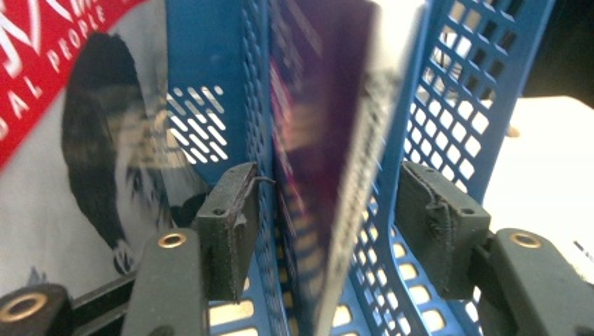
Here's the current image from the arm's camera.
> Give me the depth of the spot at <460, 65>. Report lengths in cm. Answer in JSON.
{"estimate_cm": 24.7}
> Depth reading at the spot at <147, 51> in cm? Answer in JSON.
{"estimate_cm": 19.6}
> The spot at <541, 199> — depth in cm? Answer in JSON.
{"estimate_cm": 40.3}
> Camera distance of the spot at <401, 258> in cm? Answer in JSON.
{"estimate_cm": 31.2}
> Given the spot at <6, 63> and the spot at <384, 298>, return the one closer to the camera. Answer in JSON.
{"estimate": "spot at <6, 63>"}
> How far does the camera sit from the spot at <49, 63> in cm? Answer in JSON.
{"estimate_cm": 9.9}
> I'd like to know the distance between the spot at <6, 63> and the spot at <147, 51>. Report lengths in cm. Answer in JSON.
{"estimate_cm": 12.7}
